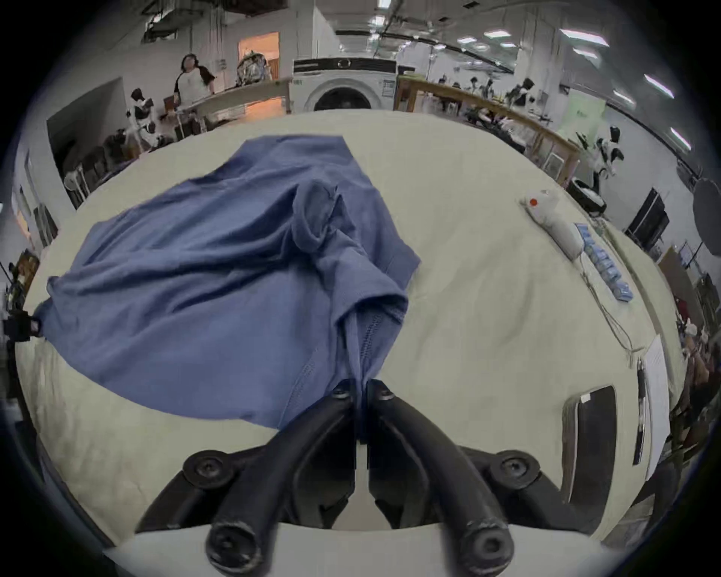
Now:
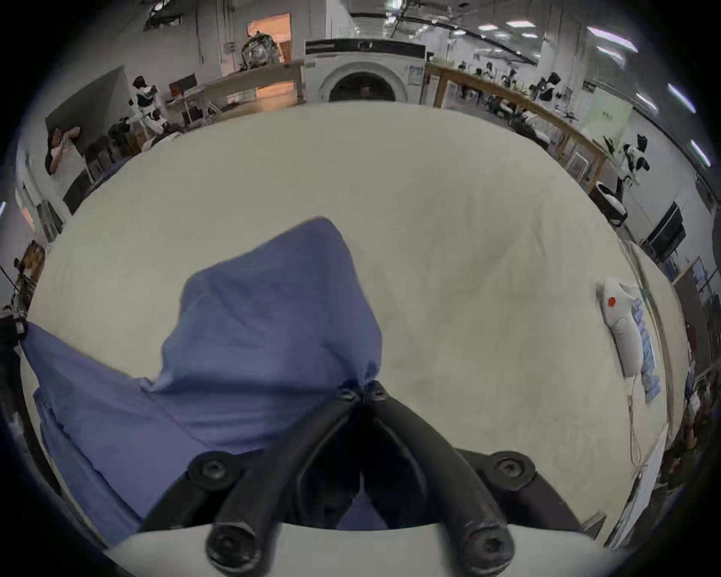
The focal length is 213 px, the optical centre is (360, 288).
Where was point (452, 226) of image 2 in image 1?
[388, 163]
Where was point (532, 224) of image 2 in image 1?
[457, 166]
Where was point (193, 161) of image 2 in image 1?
[207, 150]
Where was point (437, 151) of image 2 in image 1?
[389, 134]
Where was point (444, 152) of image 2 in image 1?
[395, 134]
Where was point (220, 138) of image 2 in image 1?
[226, 136]
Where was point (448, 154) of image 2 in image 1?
[398, 135]
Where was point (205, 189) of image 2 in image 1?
[222, 160]
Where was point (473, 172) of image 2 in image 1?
[414, 143]
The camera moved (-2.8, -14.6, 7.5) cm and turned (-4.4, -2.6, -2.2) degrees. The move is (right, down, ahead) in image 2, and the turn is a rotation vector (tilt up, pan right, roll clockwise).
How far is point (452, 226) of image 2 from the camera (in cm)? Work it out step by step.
Match in image 1: (388, 163)
Lens distortion: too large to triangulate
Estimated depth ≈ 19.1 cm
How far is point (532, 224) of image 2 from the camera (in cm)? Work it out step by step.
Match in image 1: (457, 166)
Lens distortion: too large to triangulate
Estimated depth ≈ 20.6 cm
